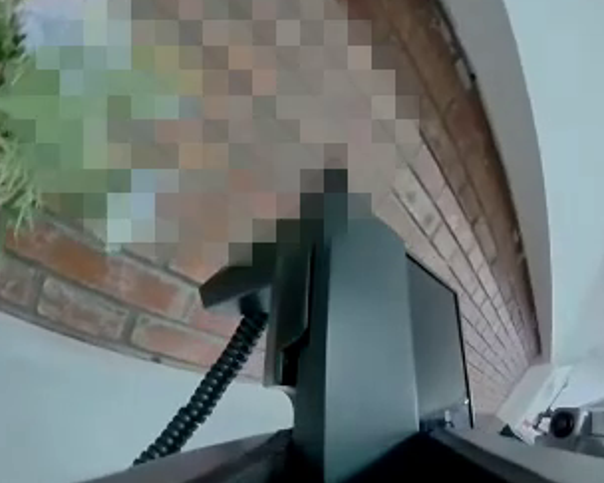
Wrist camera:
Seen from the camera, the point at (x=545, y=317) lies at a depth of 118.6 cm.
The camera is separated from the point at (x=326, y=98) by 40.6 cm.
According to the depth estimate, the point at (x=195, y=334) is 42.4 cm from the camera.
